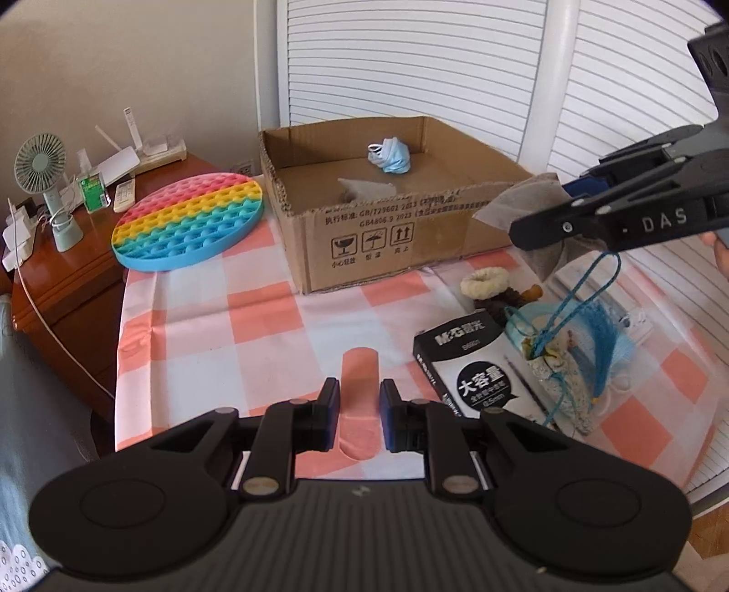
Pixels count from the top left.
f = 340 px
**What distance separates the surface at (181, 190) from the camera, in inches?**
15.4

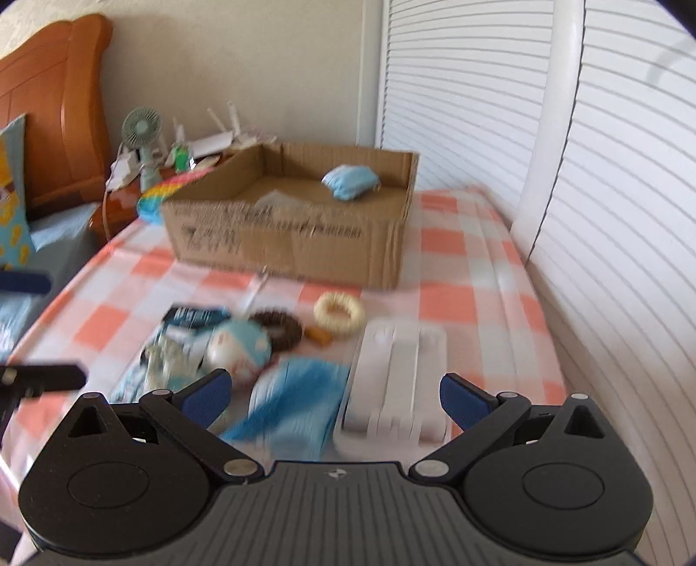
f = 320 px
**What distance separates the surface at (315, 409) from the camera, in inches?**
7.0

